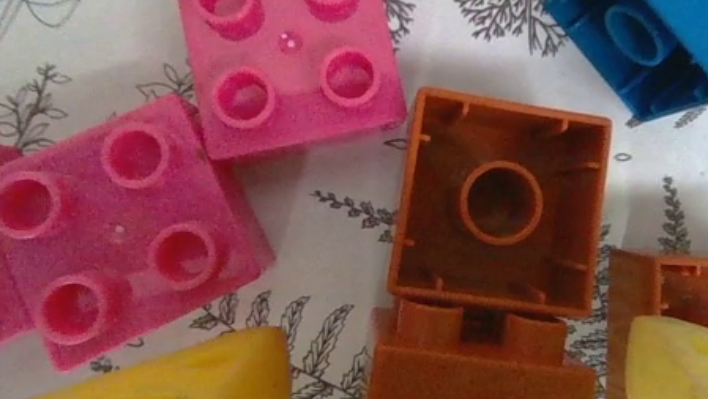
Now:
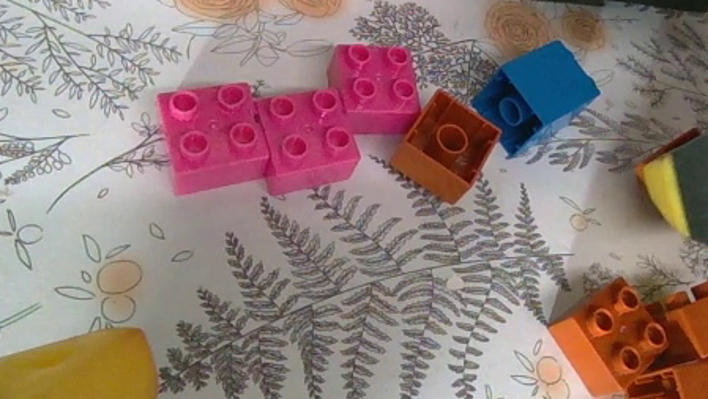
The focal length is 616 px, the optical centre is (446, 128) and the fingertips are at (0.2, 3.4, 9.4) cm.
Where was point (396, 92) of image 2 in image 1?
[329, 89]
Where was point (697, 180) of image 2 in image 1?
out of view
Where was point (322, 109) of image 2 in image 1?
[128, 185]
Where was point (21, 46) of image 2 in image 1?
out of view
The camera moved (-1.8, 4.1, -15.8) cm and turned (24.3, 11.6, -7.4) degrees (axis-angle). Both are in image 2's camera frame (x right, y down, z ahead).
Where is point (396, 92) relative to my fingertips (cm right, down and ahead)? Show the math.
Match in image 1: (329, 89)
Lens distortion: small
Without the rotation = (329, 89) rotated by (-24.3, -11.6, 7.4) degrees = (168, 341)
Shift in y = 341 − 92 = 249 px
Pixels from centre = 341 − 128 = 213 px
Depth = (focal length × move down − pixels from centre × move ahead) ÷ shift = (616 × 4.1 − 213 × (-15.8)) ÷ 249 = (2525.6 − (-3365.4)) ÷ 249 = 5891 ÷ 249 = 23.7 cm
Right of the camera = (x − centre x) × depth ÷ focal length = (396 − 446) × 23.7 ÷ 616 = -1.9 cm
Down from the camera = (y − centre y) × depth ÷ focal length = (92 − 128) × 23.7 ÷ 616 = -1.4 cm
From the fingertips = (right, down, depth) − fingertips = (-1.9, -1.4, 23.7) − (0.2, 3.4, 9.4) = (-2.1, -4.8, 14.3) cm
If I closed now, would that point be between the fingertips? no
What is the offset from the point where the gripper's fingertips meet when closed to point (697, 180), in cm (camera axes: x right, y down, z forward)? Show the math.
Match in image 1: out of view, so can't triangulate
Estimated depth ≈ 23.4 cm
Right of the camera = (x − centre x) × depth ÷ focal length = (697 − 446) × 23.4 ÷ 616 = 9.5 cm
Down from the camera = (y − centre y) × depth ÷ focal length = (180 − 128) × 23.4 ÷ 616 = 2.0 cm
From the fingertips = (right, down, depth) − fingertips = (9.5, 2.0, 23.4) − (0.2, 3.4, 9.4) = (9.3, -1.4, 14.0) cm
If I closed now, would that point be between the fingertips? no
